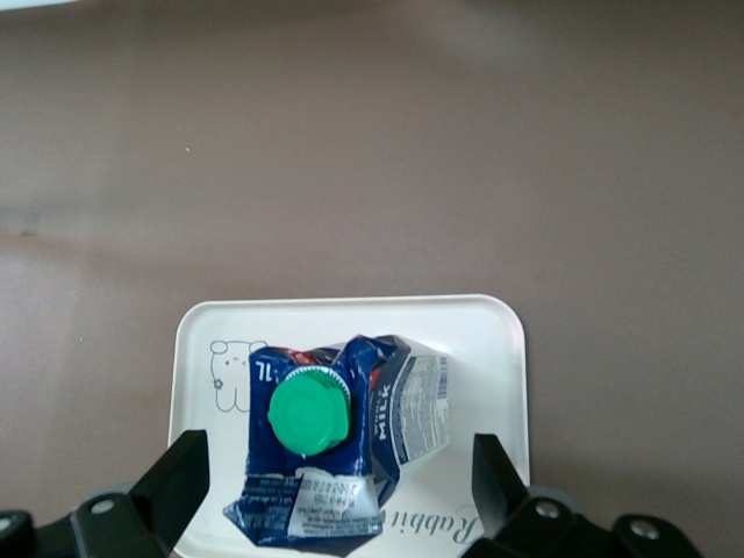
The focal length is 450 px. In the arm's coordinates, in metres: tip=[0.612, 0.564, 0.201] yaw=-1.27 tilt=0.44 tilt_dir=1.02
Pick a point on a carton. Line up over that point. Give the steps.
Carton: pixel (337, 465)
Going straight down, the gripper lands at: (352, 441)
Offset right in the image ≈ -0.006 m
Offset up in the image ≈ -0.009 m
Image right, in the arm's axes = (cos(yaw), sin(yaw)) = (cos(-1.27), sin(-1.27)) = (0.296, -0.955)
Image up, in the arm's axes = (-sin(yaw), cos(yaw)) = (0.955, 0.296)
Move = offset right * image right + offset up * image up = -0.006 * (0.296, -0.955) + (-0.009) * (0.955, 0.296) = (-0.010, 0.003) m
Target = tip + move = (0.612, 0.564) + (-0.010, 0.003) = (0.602, 0.567) m
Distance to move = sqrt((-0.010)^2 + 0.003^2) = 0.010 m
Lined up to begin with (within 0.02 m)? 0.010 < 0.02, so yes
